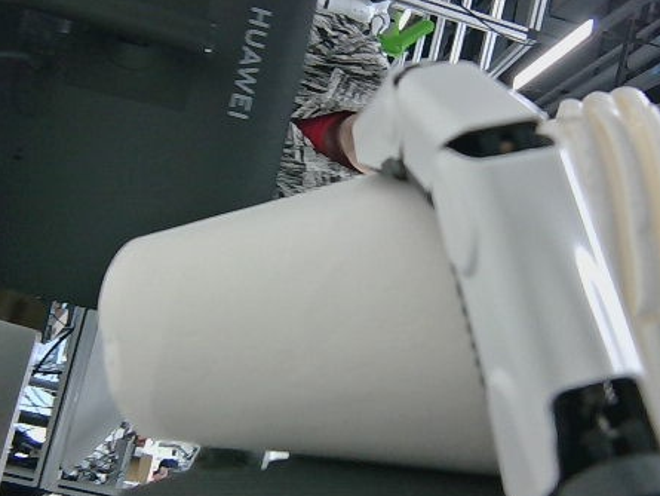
Which one is farther, camera-wise: the white cup at pixel [285, 337] or the surface at [106, 183]? Answer in a sentence.
Answer:
The surface at [106, 183] is further.
What's the z-distance of the surface at [254, 193] from the camera? Roughly is fine. Tell me briefly.
Answer:
Maybe 659 mm.
How far does the surface at [163, 80] lie from the point of view of this shot? Roughly is fine. Tell me briefly.
Answer:
About 653 mm.
So which is further, the surface at [635, 343] or the surface at [153, 144]? Answer in a sentence.
Answer:
The surface at [153, 144] is further.
When you look at this photo, can you tell me which of the two, the surface at [2, 400] or the surface at [476, 480], is positioned farther away from the camera that took it? Answer in a sentence.
Answer:
The surface at [2, 400] is more distant.
Find the distance between the surface at [254, 193] and the white cup at pixel [285, 337]. Roughly is fine. Tell me briefly.
Answer:
Straight line: 548 mm.
What's the 3D distance the surface at [153, 144] to the surface at [2, 400]? Roughly is fine. Tell me briefly.
Answer:
Close to 341 mm.
